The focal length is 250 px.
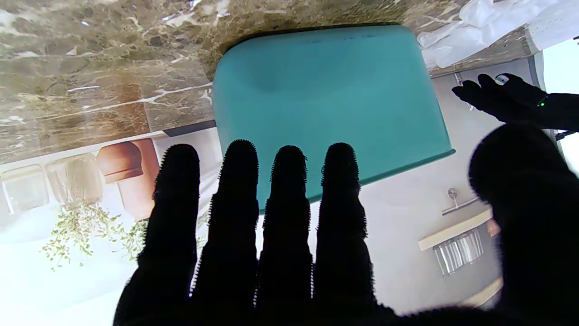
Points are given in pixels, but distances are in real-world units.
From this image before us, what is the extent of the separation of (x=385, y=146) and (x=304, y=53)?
11.0 cm

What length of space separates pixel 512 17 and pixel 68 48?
0.448 metres

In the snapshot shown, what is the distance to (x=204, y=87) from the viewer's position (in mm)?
295

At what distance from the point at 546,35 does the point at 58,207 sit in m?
1.036

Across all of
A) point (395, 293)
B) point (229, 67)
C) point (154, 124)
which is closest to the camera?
point (229, 67)

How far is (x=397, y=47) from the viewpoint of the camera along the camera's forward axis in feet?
0.827

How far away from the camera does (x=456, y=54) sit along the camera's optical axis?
13.70 inches

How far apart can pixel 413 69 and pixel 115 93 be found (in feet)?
1.003

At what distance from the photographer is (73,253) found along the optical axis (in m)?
0.446

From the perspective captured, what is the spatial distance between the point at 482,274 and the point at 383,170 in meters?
0.765

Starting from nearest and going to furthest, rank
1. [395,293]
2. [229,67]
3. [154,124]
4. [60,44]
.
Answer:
1. [60,44]
2. [229,67]
3. [154,124]
4. [395,293]

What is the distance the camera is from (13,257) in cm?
42.2

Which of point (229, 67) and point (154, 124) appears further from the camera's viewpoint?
point (154, 124)

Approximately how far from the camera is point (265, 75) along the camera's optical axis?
0.674 feet

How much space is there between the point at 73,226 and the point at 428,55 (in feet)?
2.157

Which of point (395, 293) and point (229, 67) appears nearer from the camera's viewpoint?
point (229, 67)

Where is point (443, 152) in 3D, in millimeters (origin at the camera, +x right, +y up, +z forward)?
(162, 10, 246)

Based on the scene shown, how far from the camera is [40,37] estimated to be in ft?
0.477

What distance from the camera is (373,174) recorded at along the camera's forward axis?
216 mm

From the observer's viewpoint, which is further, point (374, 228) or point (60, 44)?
point (374, 228)

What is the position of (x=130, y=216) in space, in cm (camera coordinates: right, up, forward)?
(-29.4, -10.6, 48.0)

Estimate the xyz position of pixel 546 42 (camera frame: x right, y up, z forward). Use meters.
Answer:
(0.648, 0.292, 0.589)

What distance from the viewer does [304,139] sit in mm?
204
